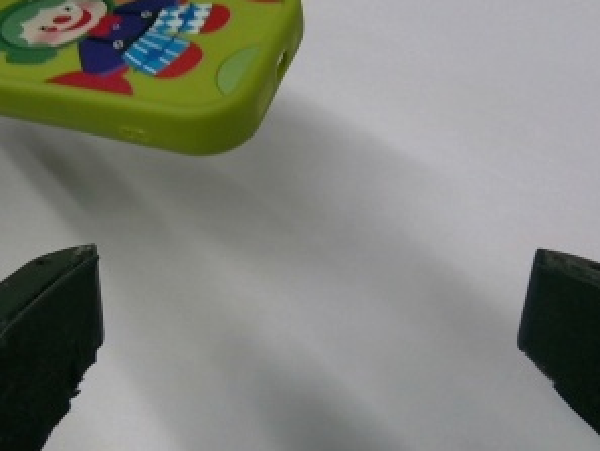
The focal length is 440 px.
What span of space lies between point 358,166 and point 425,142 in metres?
0.036

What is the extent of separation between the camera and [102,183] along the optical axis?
0.217m

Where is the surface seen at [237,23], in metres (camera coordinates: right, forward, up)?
(-0.020, 0.136, 0.063)

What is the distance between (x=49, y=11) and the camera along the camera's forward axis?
5.47 inches

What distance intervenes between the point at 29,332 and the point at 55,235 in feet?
0.522

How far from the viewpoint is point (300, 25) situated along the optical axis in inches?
5.68

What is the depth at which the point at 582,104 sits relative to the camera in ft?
0.750

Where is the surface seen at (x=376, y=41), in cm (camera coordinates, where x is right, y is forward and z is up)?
(4.6, 27.2, 11.2)

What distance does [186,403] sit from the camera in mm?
152

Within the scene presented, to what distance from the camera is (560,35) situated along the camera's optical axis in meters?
0.263

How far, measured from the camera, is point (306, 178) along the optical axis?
0.688ft

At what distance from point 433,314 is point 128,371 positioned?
11.6 centimetres

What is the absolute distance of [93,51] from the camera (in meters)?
0.126

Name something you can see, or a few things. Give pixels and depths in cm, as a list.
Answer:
- case [120,53]: 12.5 cm

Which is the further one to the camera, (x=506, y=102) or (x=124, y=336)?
(x=506, y=102)

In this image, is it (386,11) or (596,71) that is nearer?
(596,71)

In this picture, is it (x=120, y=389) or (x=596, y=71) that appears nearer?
(x=120, y=389)

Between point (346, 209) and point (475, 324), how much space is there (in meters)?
0.070
